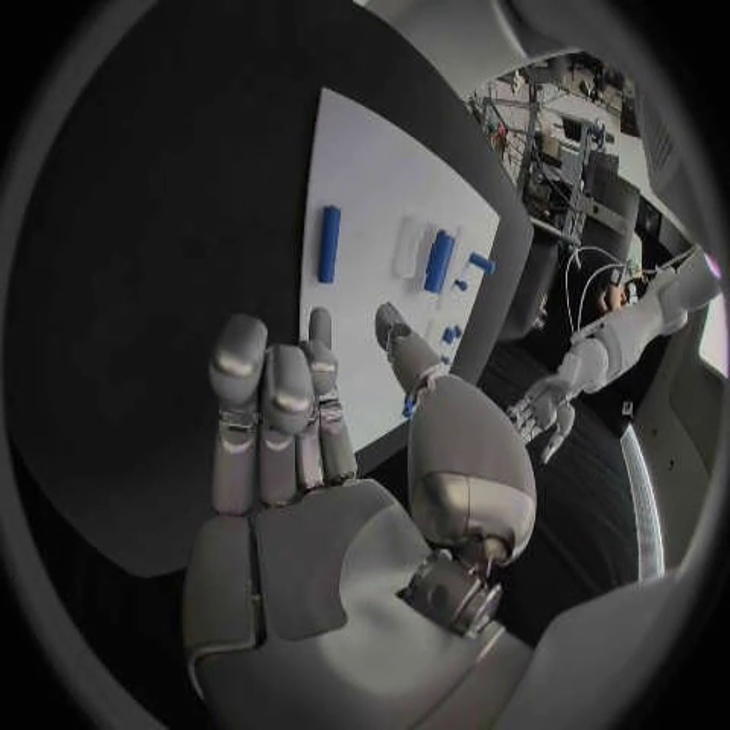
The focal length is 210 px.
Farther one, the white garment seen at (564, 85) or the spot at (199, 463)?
Not found
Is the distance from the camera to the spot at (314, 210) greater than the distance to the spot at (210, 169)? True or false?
True
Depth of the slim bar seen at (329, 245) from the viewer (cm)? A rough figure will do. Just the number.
14
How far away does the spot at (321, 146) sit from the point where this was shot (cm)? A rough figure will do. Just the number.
12
